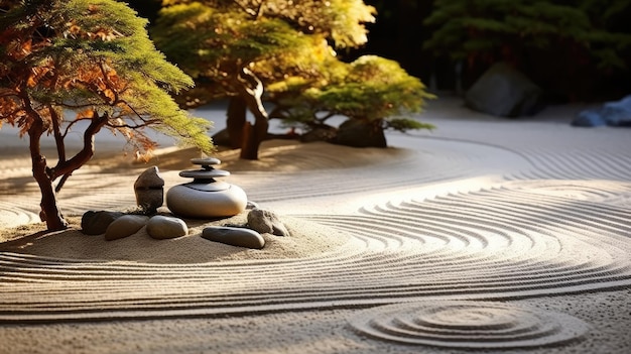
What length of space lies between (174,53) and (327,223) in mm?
3955

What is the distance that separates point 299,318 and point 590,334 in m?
1.29

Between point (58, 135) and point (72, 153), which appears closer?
point (58, 135)

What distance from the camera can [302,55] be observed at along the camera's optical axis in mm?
10586

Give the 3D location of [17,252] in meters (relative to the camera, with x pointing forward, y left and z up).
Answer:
(5.62, 1.82, -0.46)

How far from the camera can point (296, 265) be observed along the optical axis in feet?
17.7

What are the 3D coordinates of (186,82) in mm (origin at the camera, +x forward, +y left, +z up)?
(6059, 846, 623)

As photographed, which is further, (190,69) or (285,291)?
(190,69)

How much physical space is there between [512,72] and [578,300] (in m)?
13.4

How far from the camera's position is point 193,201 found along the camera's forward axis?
618 cm

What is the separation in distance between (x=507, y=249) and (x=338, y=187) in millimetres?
3633

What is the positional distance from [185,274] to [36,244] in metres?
1.29

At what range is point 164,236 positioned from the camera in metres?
5.74

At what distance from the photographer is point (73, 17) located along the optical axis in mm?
5918

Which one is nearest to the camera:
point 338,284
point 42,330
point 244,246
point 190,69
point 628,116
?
point 42,330

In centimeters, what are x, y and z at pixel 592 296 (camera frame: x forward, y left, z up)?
(468, -141, -60)

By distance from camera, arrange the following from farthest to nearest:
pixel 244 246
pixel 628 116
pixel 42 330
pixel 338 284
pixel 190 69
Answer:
1. pixel 628 116
2. pixel 190 69
3. pixel 244 246
4. pixel 338 284
5. pixel 42 330

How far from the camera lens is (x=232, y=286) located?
4770 millimetres

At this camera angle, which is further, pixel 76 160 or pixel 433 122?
pixel 433 122

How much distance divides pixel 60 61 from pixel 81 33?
2.07 feet

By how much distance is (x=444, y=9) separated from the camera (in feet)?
58.3

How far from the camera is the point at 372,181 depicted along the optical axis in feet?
32.4

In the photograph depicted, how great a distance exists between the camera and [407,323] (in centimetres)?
411
